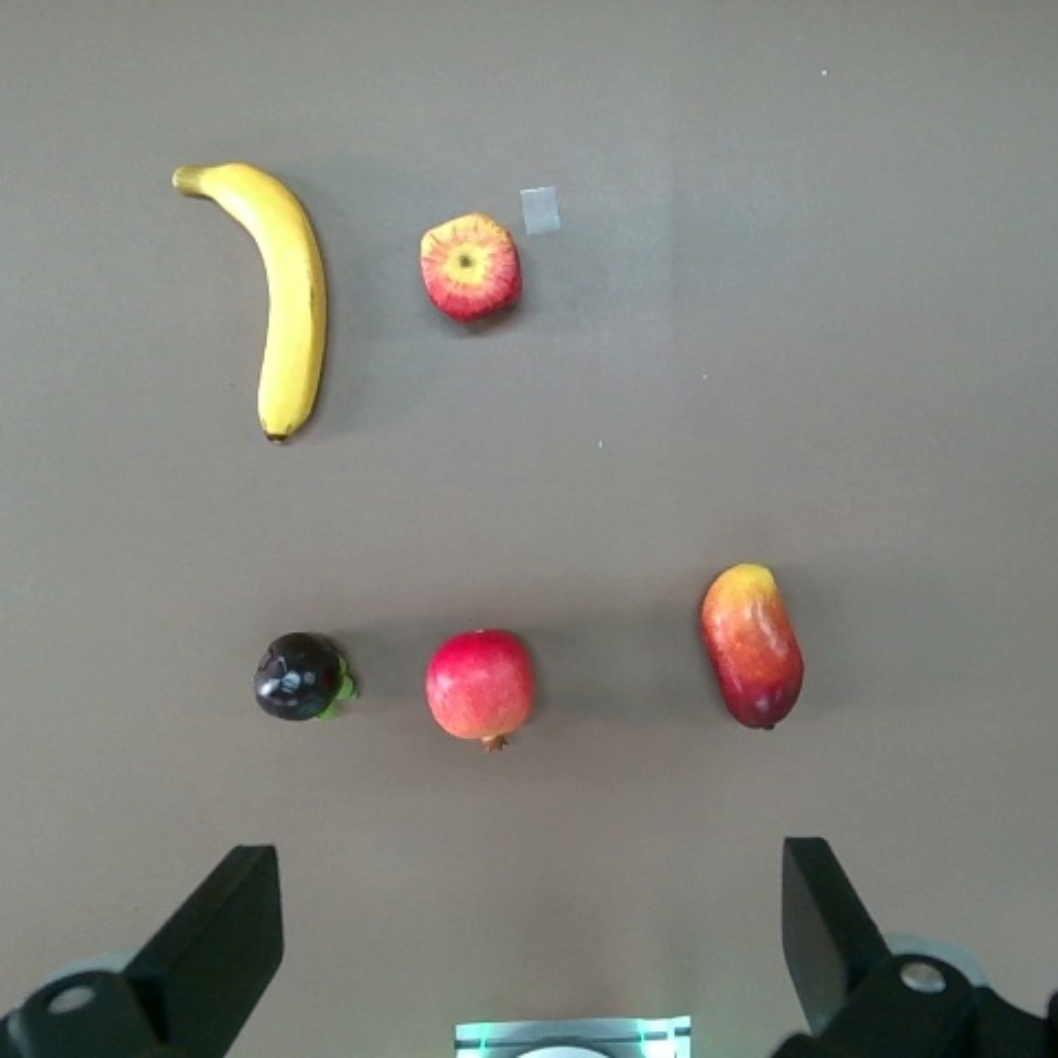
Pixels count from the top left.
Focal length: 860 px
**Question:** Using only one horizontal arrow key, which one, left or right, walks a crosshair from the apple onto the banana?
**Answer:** left

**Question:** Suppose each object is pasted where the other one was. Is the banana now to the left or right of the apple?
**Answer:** right

